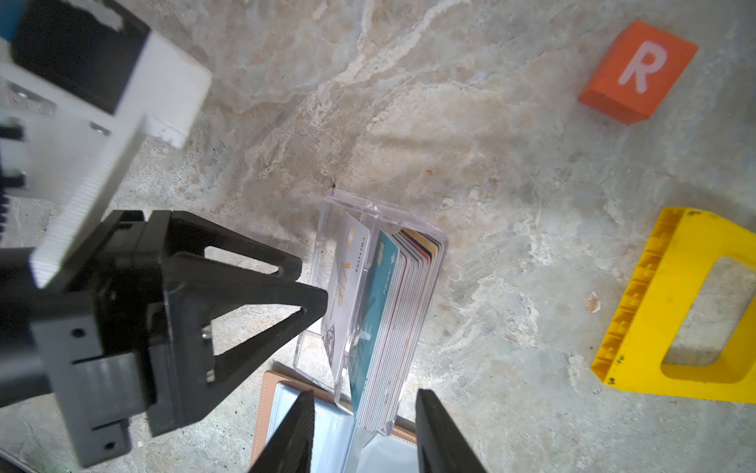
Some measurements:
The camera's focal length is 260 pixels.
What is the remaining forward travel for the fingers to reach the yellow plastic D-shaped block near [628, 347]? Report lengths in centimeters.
Around 4.5cm.
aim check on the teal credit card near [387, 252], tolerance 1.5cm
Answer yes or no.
No.
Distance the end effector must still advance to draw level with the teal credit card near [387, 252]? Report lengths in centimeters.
Around 4.8cm.
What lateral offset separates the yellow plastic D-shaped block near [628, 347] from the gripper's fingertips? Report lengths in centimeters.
Right 14.6cm.
